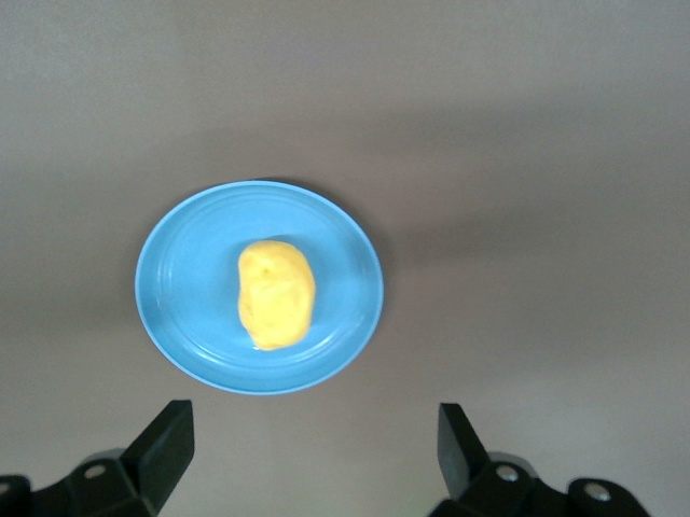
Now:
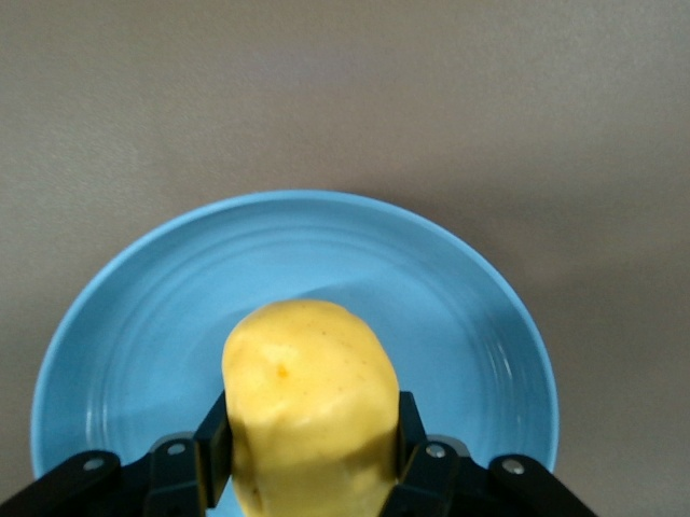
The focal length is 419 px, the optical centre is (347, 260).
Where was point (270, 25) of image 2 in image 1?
[270, 92]
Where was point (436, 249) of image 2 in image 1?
[338, 217]
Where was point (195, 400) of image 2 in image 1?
[212, 272]
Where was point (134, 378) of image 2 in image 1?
[183, 258]
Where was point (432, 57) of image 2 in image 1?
[351, 120]
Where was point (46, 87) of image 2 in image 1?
[151, 108]
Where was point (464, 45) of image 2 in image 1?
[368, 117]
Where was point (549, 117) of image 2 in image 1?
[406, 158]
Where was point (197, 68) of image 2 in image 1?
[230, 109]
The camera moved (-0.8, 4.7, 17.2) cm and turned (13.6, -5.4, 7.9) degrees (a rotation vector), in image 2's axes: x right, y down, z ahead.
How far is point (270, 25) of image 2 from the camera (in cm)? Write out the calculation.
In image 1: (270, 92)
Lens distortion: small
With the camera's turn undone = (270, 92) rotated by (-13.6, 5.4, -7.9) degrees = (300, 209)
Disparity in y = 209 - 25 = 184 px
Pixels from centre = 209 - 260 = -51 px
Depth = (focal length · move down - pixels from centre · move ahead) / disparity = (419 · 4.7 - (-51) · 17.2) / 184 = (1969.3 - (-877.2)) / 184 = 2846.5 / 184 = 15.5 cm
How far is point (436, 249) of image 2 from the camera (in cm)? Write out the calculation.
In image 1: (338, 217)
Lens distortion: small
With the camera's turn undone = (338, 217) rotated by (-13.6, 5.4, -7.9) degrees = (379, 316)
Disparity in y = 316 - 249 = 67 px
Pixels from centre = 316 - 260 = 56 px
Depth = (focal length · move down - pixels from centre · move ahead) / disparity = (419 · 4.7 - 56 · 17.2) / 67 = (1969.3 - 963.2) / 67 = 1006.1 / 67 = 15.0 cm
